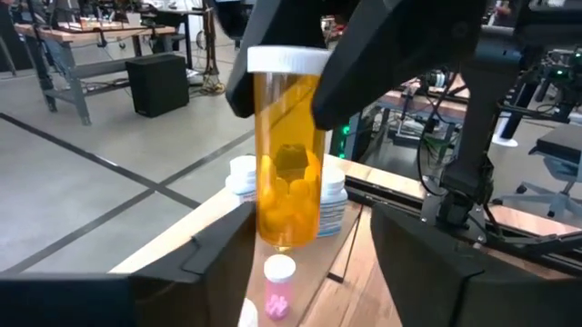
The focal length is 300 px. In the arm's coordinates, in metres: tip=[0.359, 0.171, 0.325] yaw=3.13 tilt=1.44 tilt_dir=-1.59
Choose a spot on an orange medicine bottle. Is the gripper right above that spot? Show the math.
Orange medicine bottle: at (288, 163)
Spot straight below the gripper: (320, 217)
Error right in the image ≈ -0.013 m
Error up in the image ≈ 0.003 m
Image right, in the arm's axes = (cos(yaw), sin(yaw)) = (cos(3.13), sin(3.13)) = (-1.000, 0.012)
Image up, in the arm's axes = (-sin(yaw), cos(yaw)) = (-0.012, -1.000)
Move = error right * image right + error up * image up = -0.013 * (-1.000, 0.012) + 0.003 * (-0.012, -1.000) = (0.013, -0.003) m
New position = tip + move = (0.359, 0.171) + (0.013, -0.003) = (0.372, 0.168) m
Distance to move = sqrt(0.013^2 + (-0.003)^2) = 0.013 m
Lined up (within 0.02 m)? 0.013 < 0.02, so yes
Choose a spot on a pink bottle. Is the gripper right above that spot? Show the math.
Pink bottle: at (277, 282)
Spot straight below the gripper: (320, 217)
Error right in the image ≈ -0.015 m
Error up in the image ≈ 0.090 m (as if seen from straight overhead; perspective puts the point's pixel below the landing spot)
Image right, in the arm's axes = (cos(yaw), sin(yaw)) = (cos(3.13), sin(3.13)) = (-1.000, 0.012)
Image up, in the arm's axes = (-sin(yaw), cos(yaw)) = (-0.012, -1.000)
Move = error right * image right + error up * image up = -0.015 * (-1.000, 0.012) + 0.090 * (-0.012, -1.000) = (0.014, -0.090) m
New position = tip + move = (0.359, 0.171) + (0.014, -0.090) = (0.373, 0.081) m
Distance to move = sqrt(0.014^2 + (-0.090)^2) = 0.091 m
Lined up (within 0.02 m)? 0.091 >= 0.02, so no
